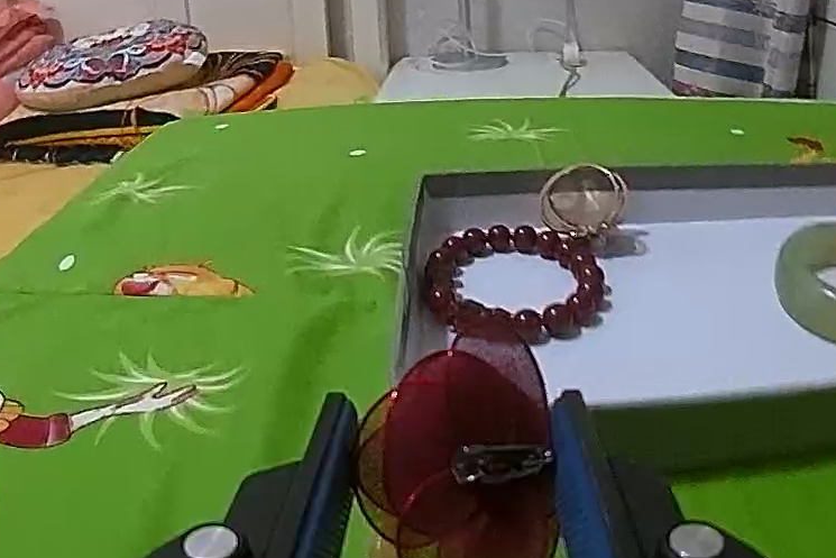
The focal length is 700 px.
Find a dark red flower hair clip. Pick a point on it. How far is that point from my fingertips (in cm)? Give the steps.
Where the fingertips would meet: pixel (453, 424), depth ≈ 13.1 cm
Dark red flower hair clip: pixel (453, 455), depth ≈ 10.2 cm
Forward = object depth - fingertip depth = 10.2 - 13.1 = -2.9 cm
Right of the fingertips ≈ 0.0 cm
Down from the fingertips ≈ -0.3 cm
Distance = sqrt(forward^2 + right^2 + down^2) = sqrt((-2.9)^2 + 0.0^2 + (-0.3)^2) = 2.9 cm
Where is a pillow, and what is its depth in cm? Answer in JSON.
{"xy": [135, 60], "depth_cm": 106.1}
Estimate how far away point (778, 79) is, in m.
0.988
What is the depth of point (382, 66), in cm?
146.1
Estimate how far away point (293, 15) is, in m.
1.428
